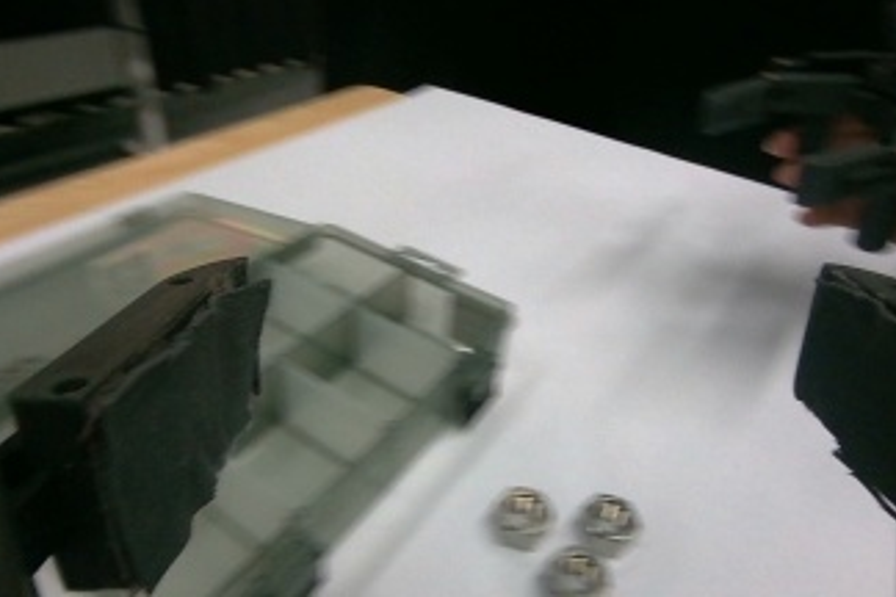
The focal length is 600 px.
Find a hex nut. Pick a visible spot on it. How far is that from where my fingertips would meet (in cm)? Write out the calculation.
Where the fingertips would meet: at (524, 305), depth: about 11.4 cm
Hex nut: at (524, 512), depth: about 24.3 cm
Forward = object depth - fingertip depth = 24.3 - 11.4 = 12.9 cm
Right of the fingertips: about 1.1 cm
Down from the fingertips: about 9.3 cm
Straight-line distance = sqrt(forward^2 + right^2 + down^2) = sqrt(12.9^2 + 1.1^2 + 9.3^2) = 15.9 cm
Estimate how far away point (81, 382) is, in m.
0.060
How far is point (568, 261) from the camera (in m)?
0.418
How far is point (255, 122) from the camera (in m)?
0.620
